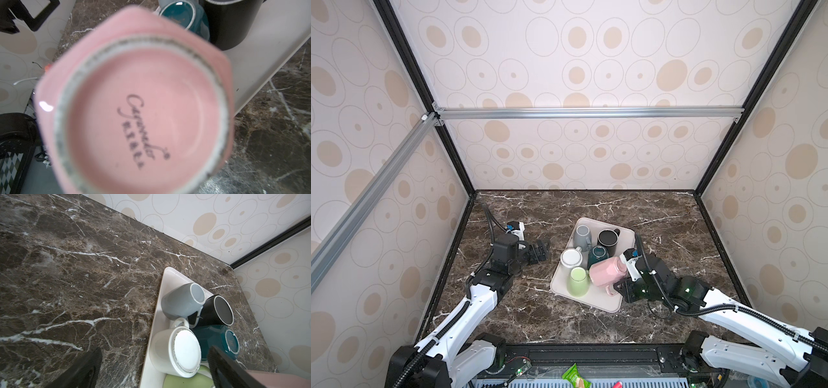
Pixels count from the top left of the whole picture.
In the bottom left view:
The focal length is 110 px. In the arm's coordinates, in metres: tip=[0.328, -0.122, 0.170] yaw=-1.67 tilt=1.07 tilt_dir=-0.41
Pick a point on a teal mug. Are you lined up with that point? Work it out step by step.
Teal mug: at (232, 342)
Spot straight below the gripper: (113, 356)
Error right in the image ≈ 0.220 m
Error up in the image ≈ 0.022 m
Image right, in the arm's axes = (cos(yaw), sin(yaw)) = (cos(-1.67), sin(-1.67)) = (-0.099, -0.995)
Image up, in the arm's axes = (-sin(yaw), cos(yaw)) = (0.995, -0.099)
Move = error right · image right + error up · image up = 0.220 · (-0.099, -0.995) + 0.022 · (0.995, -0.099) = (0.000, -0.221) m
Target = tip + move = (0.328, -0.122) + (0.000, -0.221) = (0.328, -0.343) m
Distance to move = √(0.000² + (-0.221)²) = 0.221 m
Lined up (within 0.02 m)? 0.221 ≥ 0.02, so no
